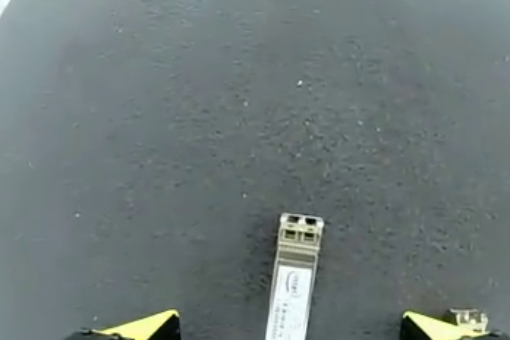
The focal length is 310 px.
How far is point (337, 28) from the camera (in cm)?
11.4
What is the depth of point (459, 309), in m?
0.101
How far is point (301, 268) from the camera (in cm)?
10.1
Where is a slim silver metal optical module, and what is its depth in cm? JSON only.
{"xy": [299, 230], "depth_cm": 10.2}
